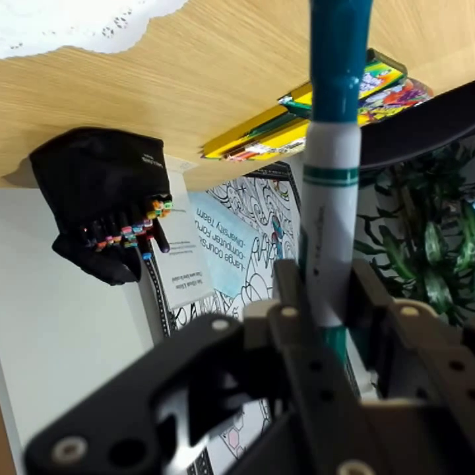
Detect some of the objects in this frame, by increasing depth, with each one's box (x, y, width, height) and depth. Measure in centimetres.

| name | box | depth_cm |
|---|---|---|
| black pen case | [29, 127, 141, 158] | 70.5 |
| yellow colored pencil box | [202, 49, 204, 112] | 90.2 |
| coloring poster | [172, 177, 127, 298] | 192.7 |

